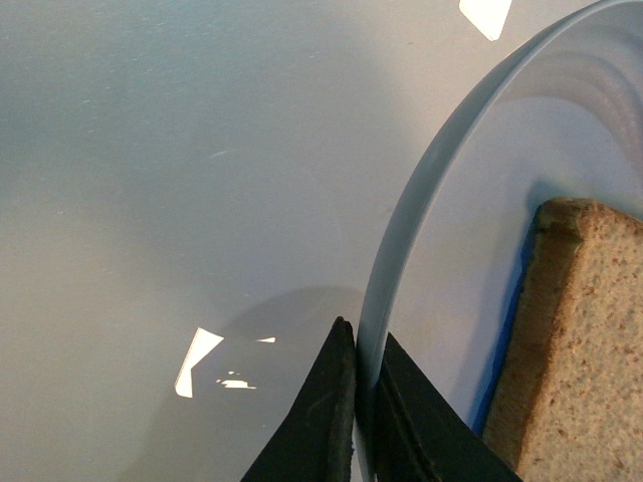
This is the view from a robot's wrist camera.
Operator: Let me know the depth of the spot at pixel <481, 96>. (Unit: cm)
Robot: 8.5 cm
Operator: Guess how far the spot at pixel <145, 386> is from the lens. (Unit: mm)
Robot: 214 mm
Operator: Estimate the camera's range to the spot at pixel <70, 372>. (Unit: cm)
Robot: 19.5 cm
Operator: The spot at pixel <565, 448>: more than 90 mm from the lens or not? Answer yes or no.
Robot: yes
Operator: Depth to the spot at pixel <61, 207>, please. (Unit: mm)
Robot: 191 mm
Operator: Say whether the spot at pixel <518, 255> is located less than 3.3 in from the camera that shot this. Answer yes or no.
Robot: no
